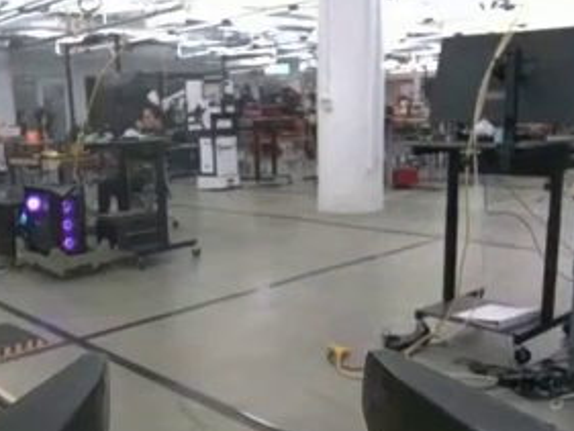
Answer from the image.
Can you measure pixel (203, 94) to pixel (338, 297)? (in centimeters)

275.5 cm.

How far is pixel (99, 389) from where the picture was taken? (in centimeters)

8.9 cm.

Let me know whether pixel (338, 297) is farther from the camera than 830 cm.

Nope.

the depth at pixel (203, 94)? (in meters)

6.077 m.

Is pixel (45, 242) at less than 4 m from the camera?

Nope.

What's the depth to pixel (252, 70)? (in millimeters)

6332 mm.

